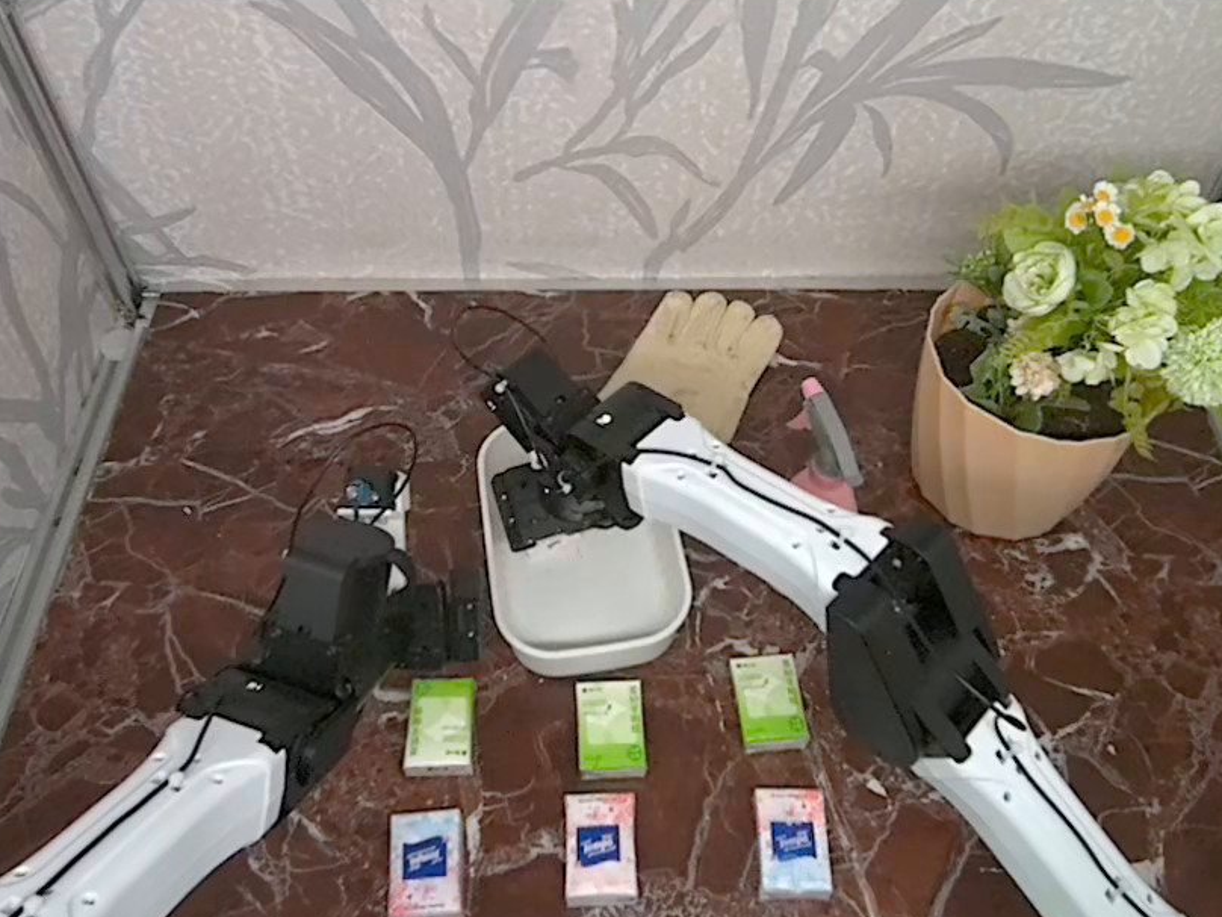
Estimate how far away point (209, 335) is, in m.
1.194
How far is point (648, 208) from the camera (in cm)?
119.6
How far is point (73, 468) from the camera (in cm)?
113.9
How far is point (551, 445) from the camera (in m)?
0.808
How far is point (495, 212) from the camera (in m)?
1.196
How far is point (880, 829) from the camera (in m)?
0.862
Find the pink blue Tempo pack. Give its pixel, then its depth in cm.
(427, 848), 82.4 cm
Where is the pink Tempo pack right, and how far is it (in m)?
(599, 825), 0.835 m
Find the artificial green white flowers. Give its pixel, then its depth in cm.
(1051, 323), 83.9 cm
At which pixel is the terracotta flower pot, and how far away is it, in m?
(1009, 480), 0.924 m
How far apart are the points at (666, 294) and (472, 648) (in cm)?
52.7
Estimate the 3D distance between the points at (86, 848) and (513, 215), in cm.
81.4
